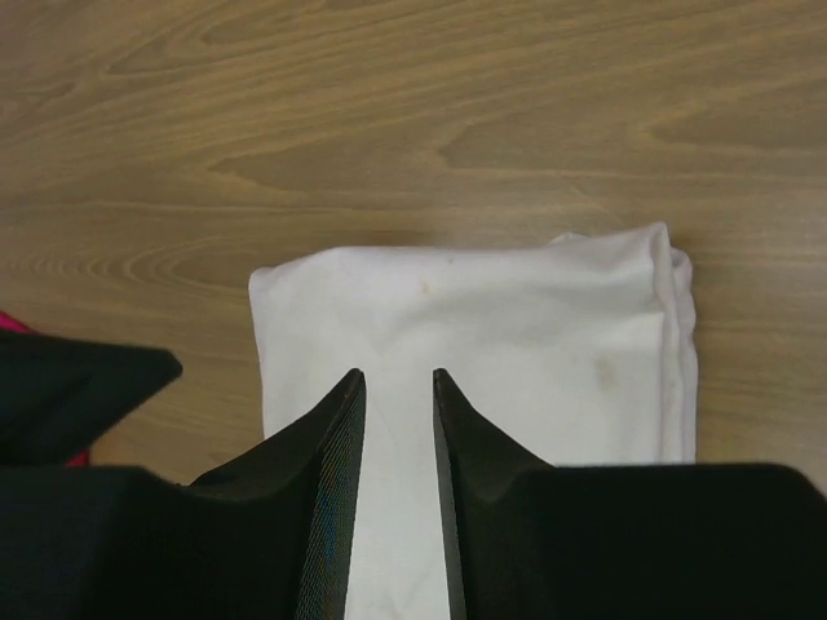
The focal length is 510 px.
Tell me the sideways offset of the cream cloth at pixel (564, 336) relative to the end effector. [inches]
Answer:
2.9 inches right
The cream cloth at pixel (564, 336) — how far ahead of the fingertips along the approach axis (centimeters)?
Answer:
5.8 centimeters
